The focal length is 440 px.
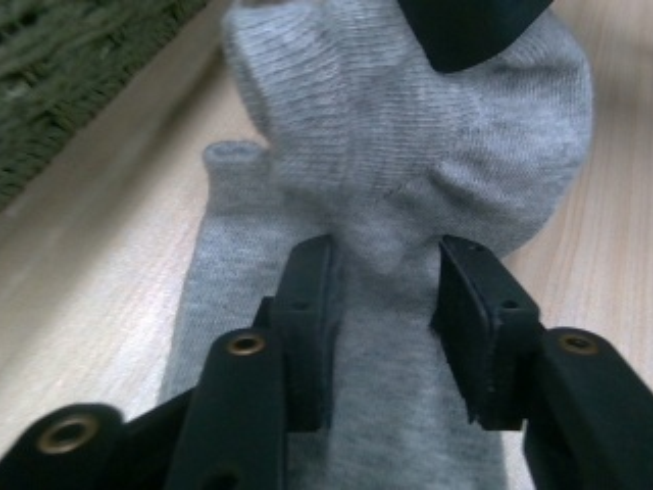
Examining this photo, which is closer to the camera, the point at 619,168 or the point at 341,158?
the point at 341,158

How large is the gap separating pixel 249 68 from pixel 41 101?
0.208ft

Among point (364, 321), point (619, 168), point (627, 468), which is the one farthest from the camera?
point (619, 168)

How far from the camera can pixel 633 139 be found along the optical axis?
170mm

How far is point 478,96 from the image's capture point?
8.5 cm

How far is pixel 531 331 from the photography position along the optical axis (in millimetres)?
67

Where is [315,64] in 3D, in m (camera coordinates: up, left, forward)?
(0.032, 0.002, 0.077)

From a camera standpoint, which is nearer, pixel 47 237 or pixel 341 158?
pixel 341 158

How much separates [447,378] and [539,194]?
0.042 metres

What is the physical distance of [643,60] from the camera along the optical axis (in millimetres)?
199

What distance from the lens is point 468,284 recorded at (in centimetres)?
7.7

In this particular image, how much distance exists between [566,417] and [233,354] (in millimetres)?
45

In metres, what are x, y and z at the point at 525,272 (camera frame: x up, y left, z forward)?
(-0.008, -0.060, 0.131)

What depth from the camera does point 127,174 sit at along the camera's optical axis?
4.80 inches

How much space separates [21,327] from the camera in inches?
3.93

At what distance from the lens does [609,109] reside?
6.94 inches

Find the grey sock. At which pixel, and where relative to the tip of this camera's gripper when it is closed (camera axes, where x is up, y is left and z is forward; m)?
(403, 131), offset (0.029, 0.000, -0.028)

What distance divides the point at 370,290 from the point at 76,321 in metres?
0.067
